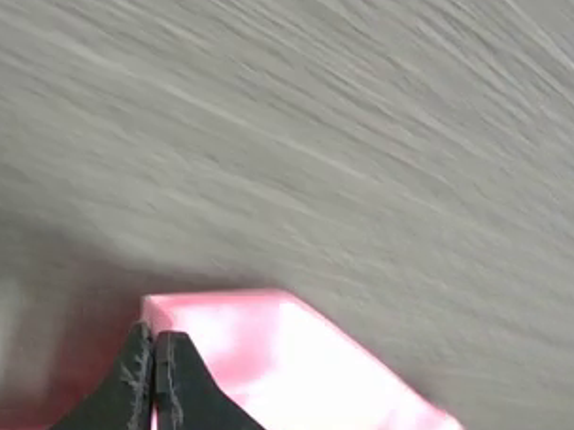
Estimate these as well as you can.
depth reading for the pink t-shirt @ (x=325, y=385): 0.219 m.
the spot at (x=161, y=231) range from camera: 0.174 m.
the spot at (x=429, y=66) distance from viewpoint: 0.224 m.
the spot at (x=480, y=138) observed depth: 0.249 m.
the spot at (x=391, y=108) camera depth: 0.218 m.
